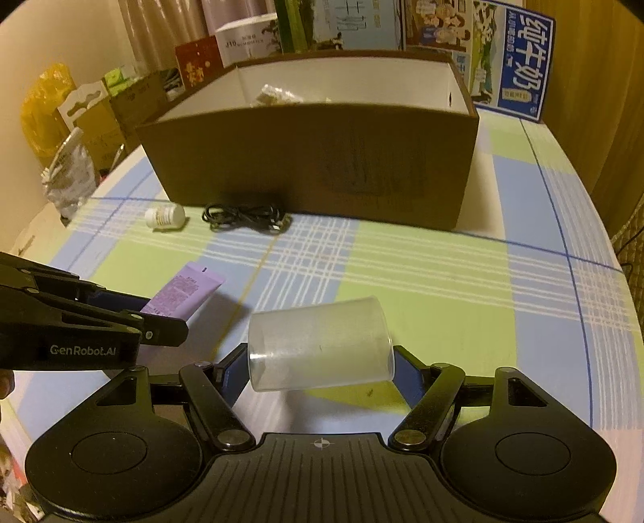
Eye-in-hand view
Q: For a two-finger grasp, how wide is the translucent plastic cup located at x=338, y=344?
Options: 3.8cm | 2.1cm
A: 3.8cm
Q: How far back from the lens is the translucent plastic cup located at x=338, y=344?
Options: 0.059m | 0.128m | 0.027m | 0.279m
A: 0.128m
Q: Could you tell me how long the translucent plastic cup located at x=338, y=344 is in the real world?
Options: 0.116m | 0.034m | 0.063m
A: 0.063m
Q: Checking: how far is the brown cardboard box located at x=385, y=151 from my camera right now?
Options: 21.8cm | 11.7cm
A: 21.8cm
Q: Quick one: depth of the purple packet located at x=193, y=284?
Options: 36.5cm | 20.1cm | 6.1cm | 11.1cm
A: 20.1cm
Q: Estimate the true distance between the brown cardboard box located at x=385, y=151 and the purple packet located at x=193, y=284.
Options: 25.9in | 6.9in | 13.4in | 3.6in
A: 6.9in
